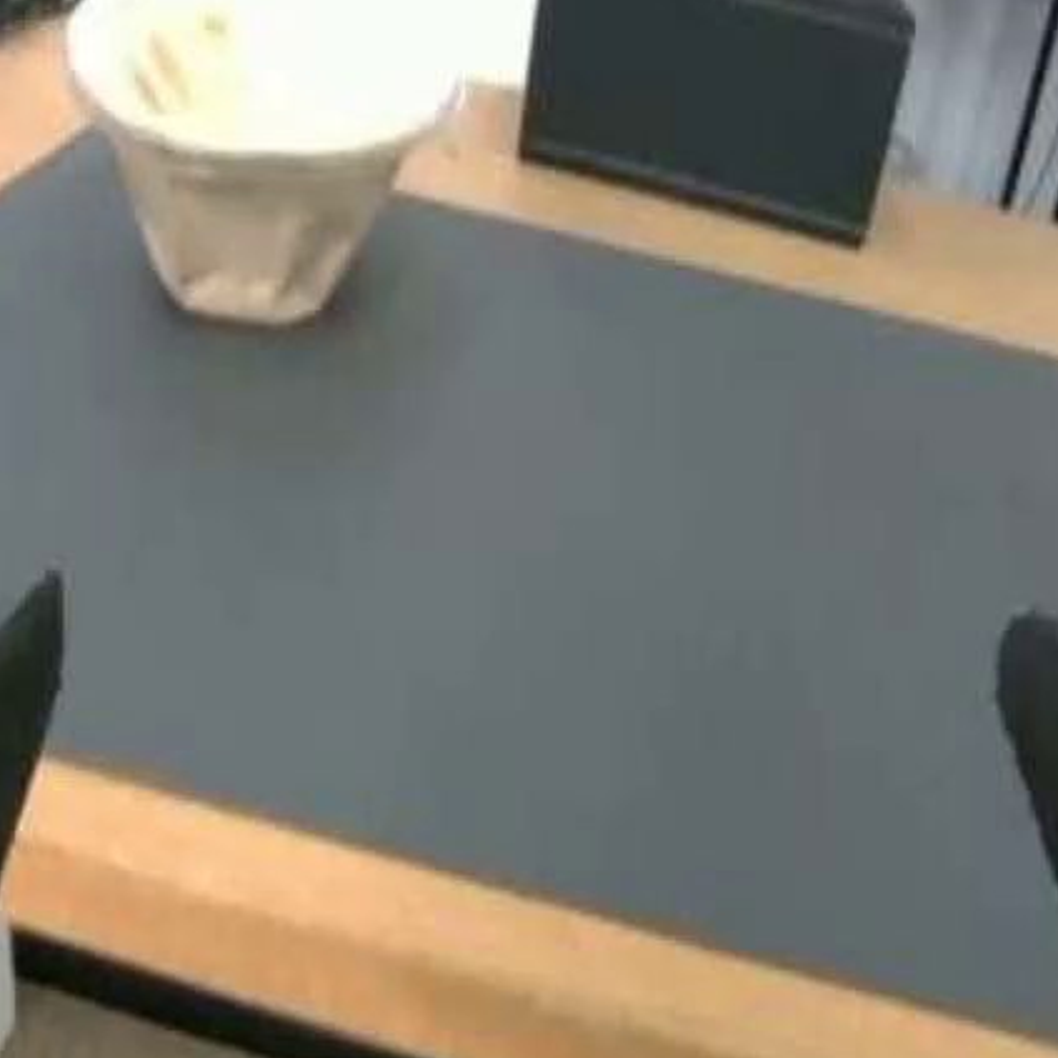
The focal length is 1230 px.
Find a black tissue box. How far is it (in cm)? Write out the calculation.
Pixel: (714, 83)
Edge pixels: (534, 35), (892, 119)
Apparent size = √((892 - 534)² + (119 - 35)²) = 368 px
Actual size ≈ 19.1 cm
Depth = focal length · actual size / apparent size = 1230 · 19.1 / 368 = 63.8 cm
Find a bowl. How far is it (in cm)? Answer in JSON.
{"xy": [256, 241], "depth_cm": 41.1}
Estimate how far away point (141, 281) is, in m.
0.460
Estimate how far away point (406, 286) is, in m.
0.505
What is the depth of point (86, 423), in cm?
37.7
